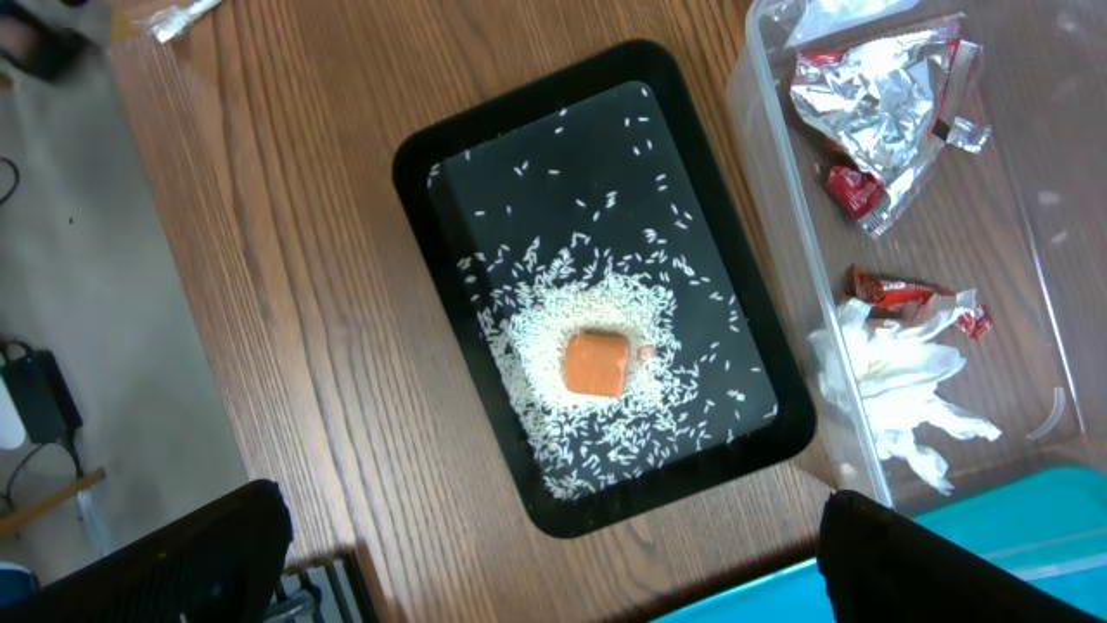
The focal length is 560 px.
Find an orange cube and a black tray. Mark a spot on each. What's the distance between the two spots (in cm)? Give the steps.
Orange cube: pixel (597, 353), depth: about 35.5 cm
Black tray: pixel (635, 61), depth: about 36.6 cm
Offset across the image: about 19.2 cm
Depth offset = 36.6 - 35.5 = 1.1 cm
Straight-line distance = sqrt(offset across the image^2 + depth offset^2) = sqrt(19.2^2 + 1.1^2) = 19.2 cm
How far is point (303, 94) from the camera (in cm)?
39.2
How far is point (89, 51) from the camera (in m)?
1.251
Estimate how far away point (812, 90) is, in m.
0.349
